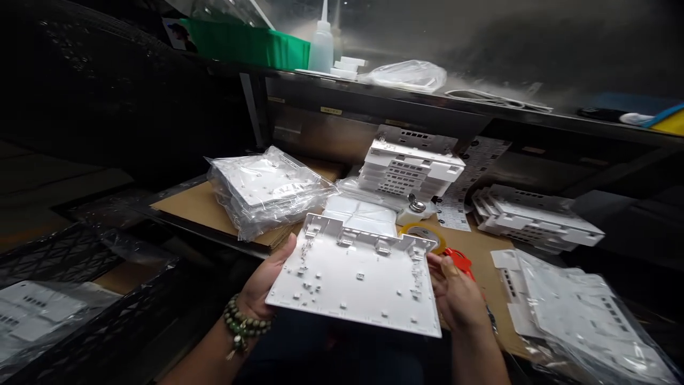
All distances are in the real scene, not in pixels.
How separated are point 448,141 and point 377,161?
0.763 ft

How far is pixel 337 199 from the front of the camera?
0.555 m

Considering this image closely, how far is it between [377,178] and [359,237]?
0.262m

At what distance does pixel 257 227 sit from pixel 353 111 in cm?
58.2

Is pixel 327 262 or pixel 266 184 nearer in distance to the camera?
pixel 327 262

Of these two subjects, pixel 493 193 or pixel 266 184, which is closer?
pixel 266 184

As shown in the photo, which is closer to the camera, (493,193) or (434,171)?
(434,171)

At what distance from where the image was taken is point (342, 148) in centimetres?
75.6

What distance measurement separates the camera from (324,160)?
763 millimetres

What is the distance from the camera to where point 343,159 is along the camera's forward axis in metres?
0.770

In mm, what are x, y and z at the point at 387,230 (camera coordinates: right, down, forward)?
(134, 134, 465)

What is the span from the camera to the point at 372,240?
0.970ft

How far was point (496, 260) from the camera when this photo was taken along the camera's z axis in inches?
17.40

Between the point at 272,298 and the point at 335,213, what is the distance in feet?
1.010

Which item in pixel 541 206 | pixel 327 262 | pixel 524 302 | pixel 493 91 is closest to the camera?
pixel 327 262

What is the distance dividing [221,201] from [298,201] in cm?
17.1

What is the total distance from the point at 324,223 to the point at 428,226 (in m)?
0.332

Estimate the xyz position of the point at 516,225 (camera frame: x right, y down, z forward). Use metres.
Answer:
(0.500, 0.118, 0.472)

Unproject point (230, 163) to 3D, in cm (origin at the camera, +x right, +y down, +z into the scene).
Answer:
(-26.2, -9.8, 40.2)

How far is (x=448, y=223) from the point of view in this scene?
0.548 m

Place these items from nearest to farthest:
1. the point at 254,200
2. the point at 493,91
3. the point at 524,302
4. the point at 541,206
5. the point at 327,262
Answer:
the point at 327,262 → the point at 254,200 → the point at 524,302 → the point at 493,91 → the point at 541,206

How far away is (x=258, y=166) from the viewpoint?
0.412 m

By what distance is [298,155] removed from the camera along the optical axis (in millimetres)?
783
